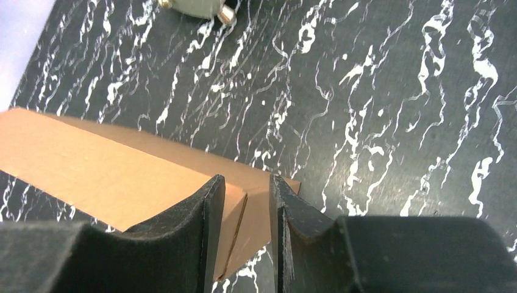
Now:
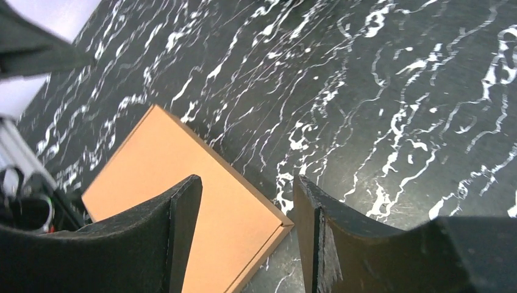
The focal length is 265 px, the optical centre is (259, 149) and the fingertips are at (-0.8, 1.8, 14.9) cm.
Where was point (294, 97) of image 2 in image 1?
[246, 126]
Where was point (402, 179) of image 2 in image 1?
[368, 187]
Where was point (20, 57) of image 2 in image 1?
out of view
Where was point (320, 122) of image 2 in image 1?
[277, 147]
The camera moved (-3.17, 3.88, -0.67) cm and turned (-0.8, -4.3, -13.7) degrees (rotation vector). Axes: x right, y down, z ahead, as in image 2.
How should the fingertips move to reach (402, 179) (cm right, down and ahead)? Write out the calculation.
Same point in image 1: (368, 187)
Lens distortion: small
Without the rotation = (368, 187) rotated by (0.8, 4.3, 13.7) degrees = (379, 212)
Shift in y = 212 - 179 = 33 px
Pixels from centre = 212 - 149 = 63 px
Depth = (focal length * move down - pixels from centre * move ahead) / shift = (265 * 3.88 - 63 * (-0.67)) / 33 = (1028.2 - (-42.21)) / 33 = 1070.41 / 33 = 32.4 cm
Right of the camera ~ 17.7 cm
Down from the camera ~ 3.7 cm
From the fingertips = (right, down, depth) - fingertips = (17.7, 3.7, 32.4) - (-0.8, 1.8, 14.9) = (18.5, 1.9, 17.5) cm
Between the fingers? no
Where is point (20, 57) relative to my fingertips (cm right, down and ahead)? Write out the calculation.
Same point in image 1: out of view, so can't triangulate
Depth ~ 23.3 cm
Right of the camera ~ -21.3 cm
Down from the camera ~ -8.2 cm
From the fingertips = (right, down, depth) - fingertips = (-21.3, -8.2, 23.3) - (-0.8, 1.8, 14.9) = (-20.5, -10.0, 8.4) cm
Between the fingers? no
